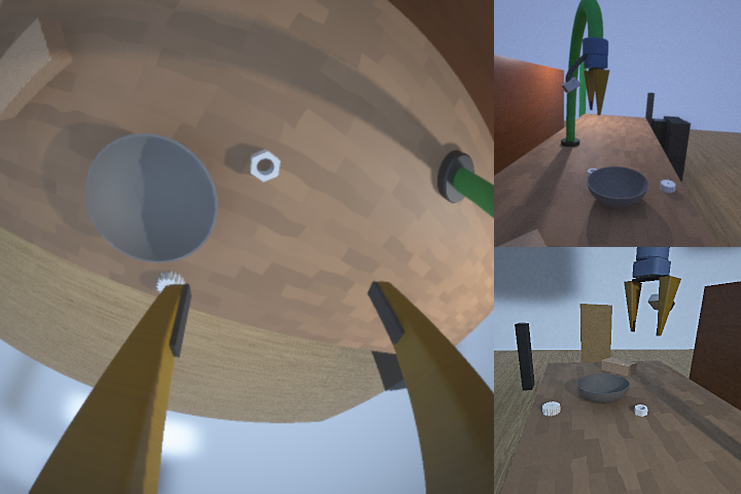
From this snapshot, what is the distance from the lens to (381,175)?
280 mm

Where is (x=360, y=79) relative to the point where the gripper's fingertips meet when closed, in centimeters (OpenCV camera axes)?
(12.5, -21.8, 11.4)

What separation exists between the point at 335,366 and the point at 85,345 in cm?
289.6

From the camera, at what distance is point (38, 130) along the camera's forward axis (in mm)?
204

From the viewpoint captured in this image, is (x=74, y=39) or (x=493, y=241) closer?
(x=74, y=39)

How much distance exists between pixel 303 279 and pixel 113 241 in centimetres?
29.8

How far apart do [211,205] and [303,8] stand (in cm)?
26.6

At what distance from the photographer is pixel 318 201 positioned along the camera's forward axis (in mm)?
301

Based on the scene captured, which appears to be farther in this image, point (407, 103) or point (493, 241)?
point (493, 241)

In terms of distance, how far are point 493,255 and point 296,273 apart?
623 mm

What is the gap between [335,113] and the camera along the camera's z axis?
23.4cm

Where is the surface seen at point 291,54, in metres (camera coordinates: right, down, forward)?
(0.053, -0.213, 0.193)

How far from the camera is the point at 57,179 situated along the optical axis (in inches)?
9.94

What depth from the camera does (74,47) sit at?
0.496 feet

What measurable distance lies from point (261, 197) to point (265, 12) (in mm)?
235

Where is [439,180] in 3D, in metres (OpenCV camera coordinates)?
(0.313, -0.105, 0.276)

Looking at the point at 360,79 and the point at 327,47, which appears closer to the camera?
the point at 327,47

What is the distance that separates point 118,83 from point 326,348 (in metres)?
2.406

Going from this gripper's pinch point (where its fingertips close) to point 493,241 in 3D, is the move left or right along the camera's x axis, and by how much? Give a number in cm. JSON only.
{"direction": "right", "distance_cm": 63.4}

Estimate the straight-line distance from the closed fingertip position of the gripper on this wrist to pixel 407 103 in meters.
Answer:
0.316

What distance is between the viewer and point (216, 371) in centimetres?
224.8

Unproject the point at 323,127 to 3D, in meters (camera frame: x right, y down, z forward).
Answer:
(0.094, -0.143, 0.243)

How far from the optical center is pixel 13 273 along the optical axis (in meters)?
1.383

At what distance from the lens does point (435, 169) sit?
0.270 meters
